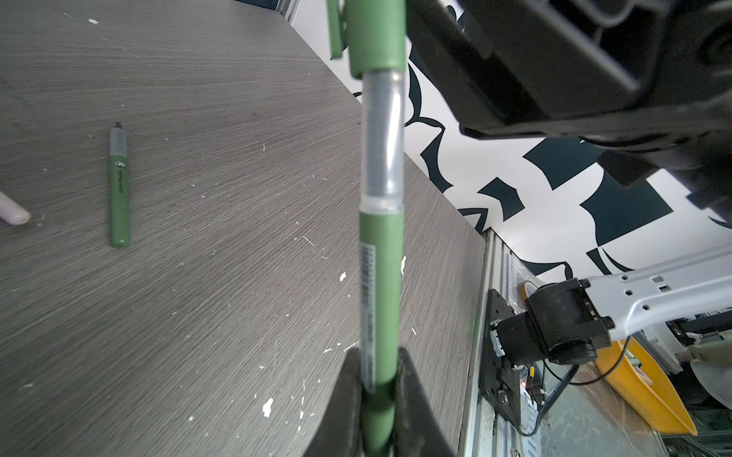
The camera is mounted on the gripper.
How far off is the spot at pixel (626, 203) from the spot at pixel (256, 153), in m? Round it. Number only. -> 0.72
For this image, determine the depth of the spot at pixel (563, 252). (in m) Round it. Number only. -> 0.63
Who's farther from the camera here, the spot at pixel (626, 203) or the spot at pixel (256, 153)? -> spot at pixel (626, 203)
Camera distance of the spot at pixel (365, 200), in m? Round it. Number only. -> 0.06
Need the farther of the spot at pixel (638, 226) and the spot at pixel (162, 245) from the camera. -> spot at pixel (638, 226)
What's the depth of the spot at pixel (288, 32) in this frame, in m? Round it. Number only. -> 0.59
